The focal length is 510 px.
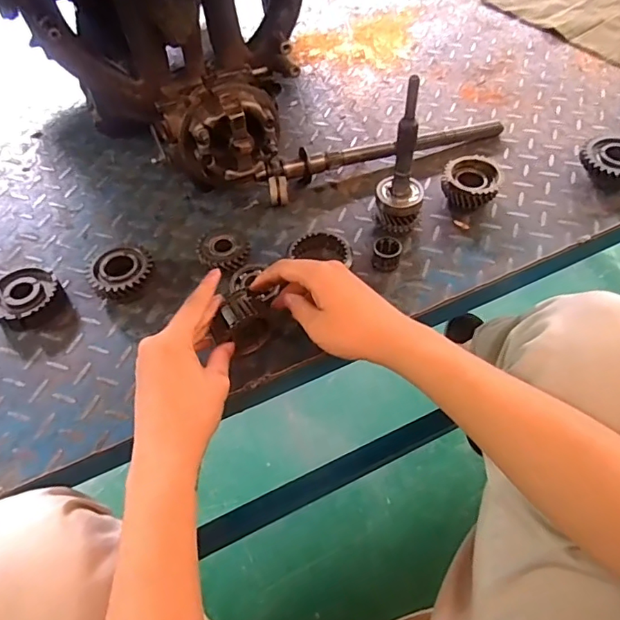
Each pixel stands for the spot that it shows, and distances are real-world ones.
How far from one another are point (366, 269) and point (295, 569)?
2.350 feet

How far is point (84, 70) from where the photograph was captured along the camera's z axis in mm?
554

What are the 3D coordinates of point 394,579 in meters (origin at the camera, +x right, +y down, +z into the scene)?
(0.160, 0.512, 0.971)

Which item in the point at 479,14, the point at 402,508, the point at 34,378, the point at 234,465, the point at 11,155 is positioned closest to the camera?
the point at 34,378

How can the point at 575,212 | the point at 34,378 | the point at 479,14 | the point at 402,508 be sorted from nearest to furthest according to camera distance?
1. the point at 34,378
2. the point at 575,212
3. the point at 479,14
4. the point at 402,508

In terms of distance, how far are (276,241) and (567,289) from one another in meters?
1.022

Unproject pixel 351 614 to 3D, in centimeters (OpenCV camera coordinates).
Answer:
(7.7, 56.9, 95.5)

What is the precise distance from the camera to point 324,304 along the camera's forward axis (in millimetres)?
423

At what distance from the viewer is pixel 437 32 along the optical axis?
829 millimetres

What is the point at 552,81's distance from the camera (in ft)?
2.427

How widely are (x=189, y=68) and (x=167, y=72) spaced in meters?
0.027

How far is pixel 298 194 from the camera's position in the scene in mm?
624

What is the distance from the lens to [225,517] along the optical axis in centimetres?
84.2

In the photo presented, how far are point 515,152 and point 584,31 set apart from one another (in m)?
0.320

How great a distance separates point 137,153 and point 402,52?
44.4cm

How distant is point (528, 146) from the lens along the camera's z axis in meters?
0.664

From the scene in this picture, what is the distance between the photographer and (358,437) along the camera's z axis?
113.7cm

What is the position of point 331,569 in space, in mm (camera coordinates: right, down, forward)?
(42, 504, 994)

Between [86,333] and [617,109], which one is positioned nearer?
[86,333]

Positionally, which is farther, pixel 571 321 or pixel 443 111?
pixel 443 111

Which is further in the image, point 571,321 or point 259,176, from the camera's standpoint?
point 259,176

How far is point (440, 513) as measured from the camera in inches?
40.98

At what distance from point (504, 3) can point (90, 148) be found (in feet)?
2.365
